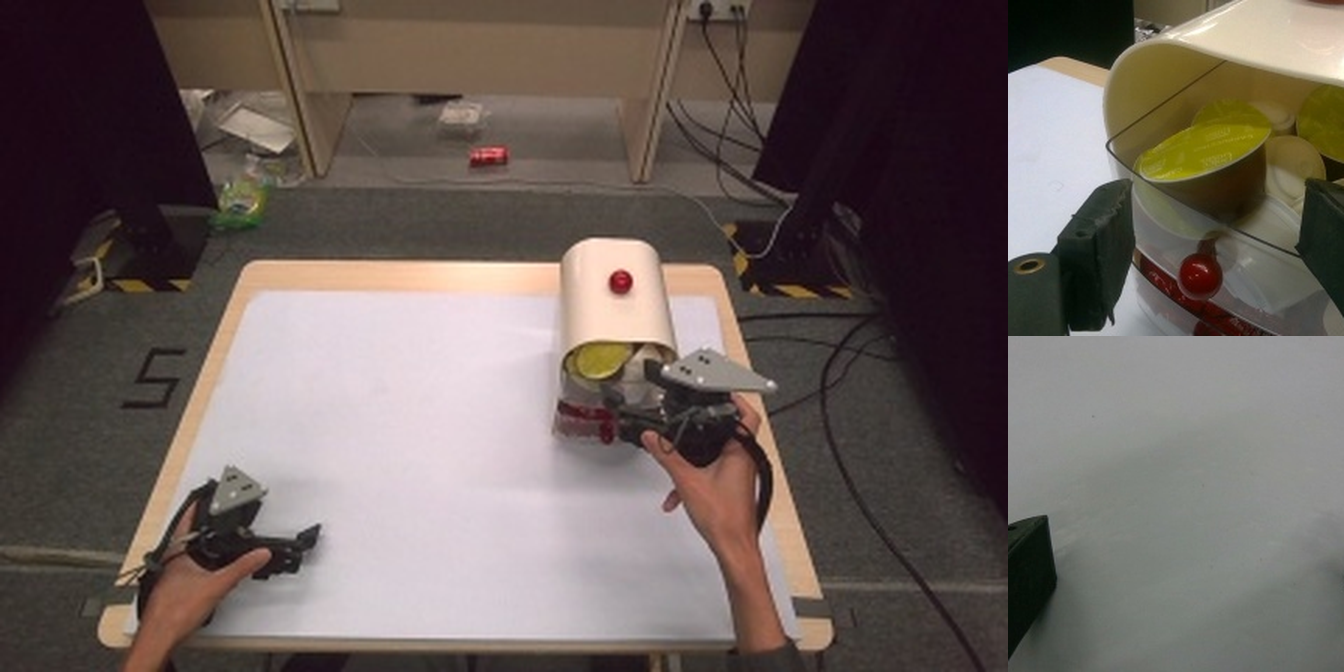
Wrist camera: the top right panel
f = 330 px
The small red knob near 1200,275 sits 3.8 inches from the camera.
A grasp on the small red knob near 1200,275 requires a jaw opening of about 0.5 inches.
